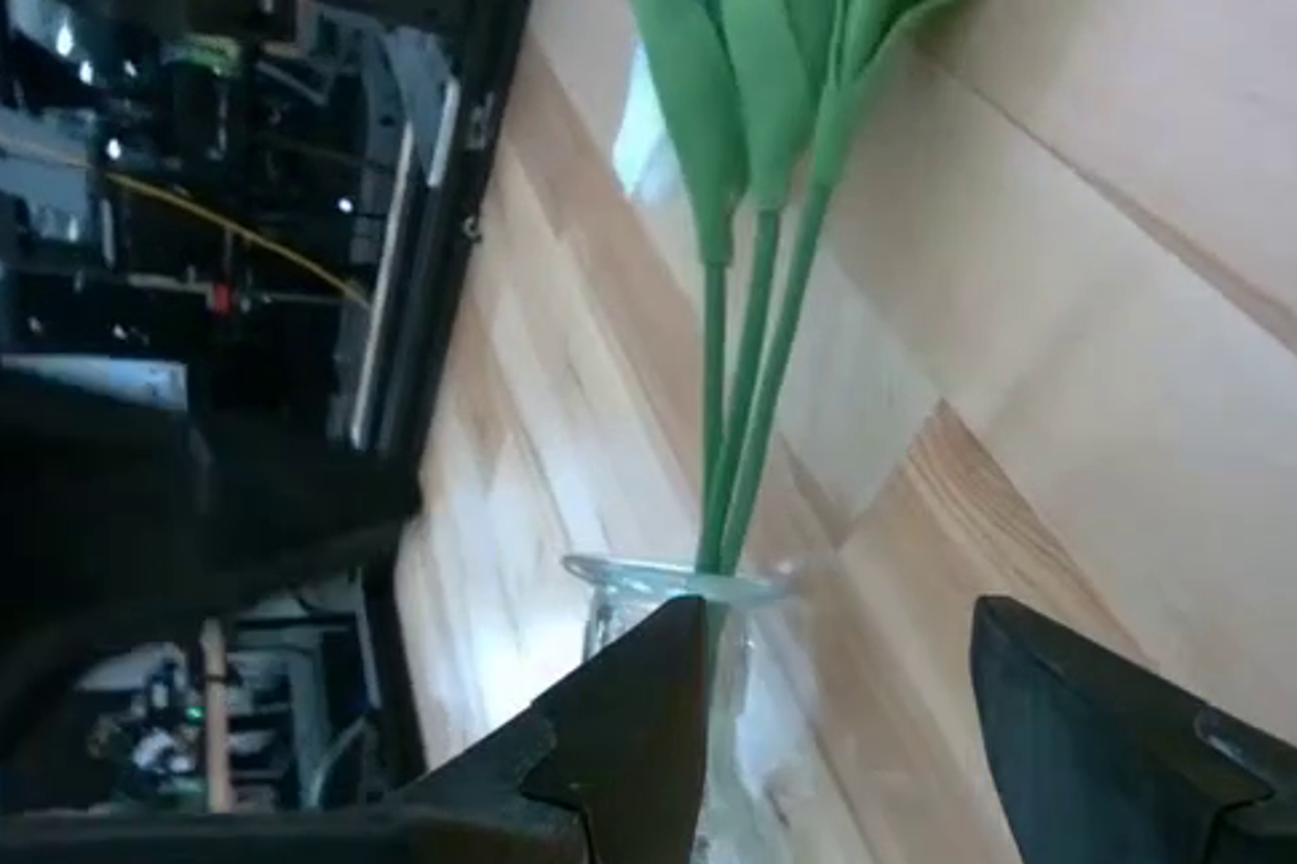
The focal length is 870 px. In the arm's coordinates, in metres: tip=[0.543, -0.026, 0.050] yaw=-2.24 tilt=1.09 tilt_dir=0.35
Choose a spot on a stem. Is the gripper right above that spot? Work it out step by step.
Stem: pixel (771, 375)
Where the gripper would land: (1083, 632)
Gap right in the picture ≈ -0.053 m
Gap up in the picture ≈ 0.050 m
Picture right, in the arm's axes = (cos(yaw), sin(yaw)) = (cos(-2.24), sin(-2.24)) = (-0.620, -0.784)
Picture up, in the arm's axes = (-sin(yaw), cos(yaw)) = (0.784, -0.620)
Move = gap right × picture right + gap up × picture up = -0.053 × (-0.620, -0.784) + 0.050 × (0.784, -0.620) = (0.072, 0.011) m
Target = tip + move = (0.543, -0.026) + (0.072, 0.011) = (0.615, -0.015) m
Length of the move = √(0.072² + 0.011²) = 0.073 m
Lined up (within 0.02 m)? 0.073 ≥ 0.02, so no
